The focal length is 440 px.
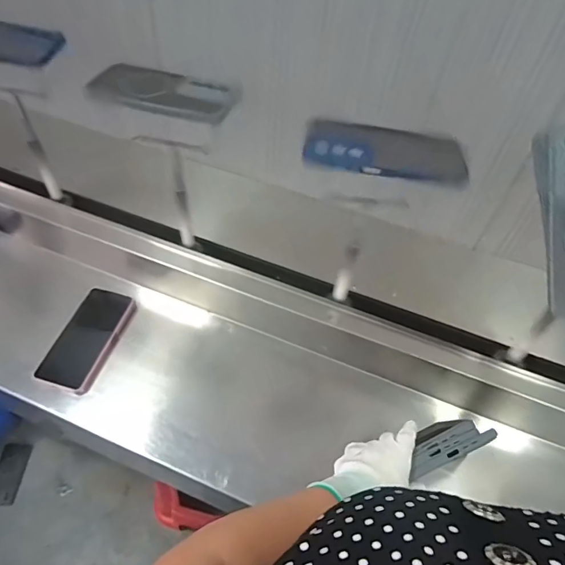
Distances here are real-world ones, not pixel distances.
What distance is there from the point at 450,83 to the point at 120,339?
61.2 cm

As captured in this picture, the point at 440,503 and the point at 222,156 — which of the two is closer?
the point at 440,503

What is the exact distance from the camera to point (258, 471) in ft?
1.883

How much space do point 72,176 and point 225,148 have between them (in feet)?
0.859

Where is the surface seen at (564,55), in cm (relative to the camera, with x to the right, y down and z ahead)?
(33.6, -27.1, 51.9)

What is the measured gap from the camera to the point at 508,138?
610 mm

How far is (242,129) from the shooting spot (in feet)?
2.469

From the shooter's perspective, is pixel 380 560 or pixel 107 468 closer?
pixel 380 560

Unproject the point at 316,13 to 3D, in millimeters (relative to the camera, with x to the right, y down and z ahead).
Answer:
(46, -367, 596)

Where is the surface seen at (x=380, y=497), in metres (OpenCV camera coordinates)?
(0.067, 0.147, 0.297)

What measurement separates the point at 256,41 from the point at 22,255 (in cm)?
59.3

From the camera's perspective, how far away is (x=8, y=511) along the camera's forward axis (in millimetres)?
1191

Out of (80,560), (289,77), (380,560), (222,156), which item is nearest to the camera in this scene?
(380,560)

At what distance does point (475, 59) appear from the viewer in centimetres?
56.5

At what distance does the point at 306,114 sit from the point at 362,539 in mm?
609

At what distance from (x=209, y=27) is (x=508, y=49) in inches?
16.45

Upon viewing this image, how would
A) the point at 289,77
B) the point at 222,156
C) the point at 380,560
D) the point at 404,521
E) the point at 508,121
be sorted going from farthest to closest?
the point at 222,156
the point at 289,77
the point at 508,121
the point at 404,521
the point at 380,560

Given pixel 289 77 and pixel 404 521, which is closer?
pixel 404 521

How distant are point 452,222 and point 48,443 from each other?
126.0cm

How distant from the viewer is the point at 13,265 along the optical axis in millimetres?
867

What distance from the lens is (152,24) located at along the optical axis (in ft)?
2.218

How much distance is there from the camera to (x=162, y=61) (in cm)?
71.0

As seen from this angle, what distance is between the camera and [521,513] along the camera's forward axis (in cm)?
29.3
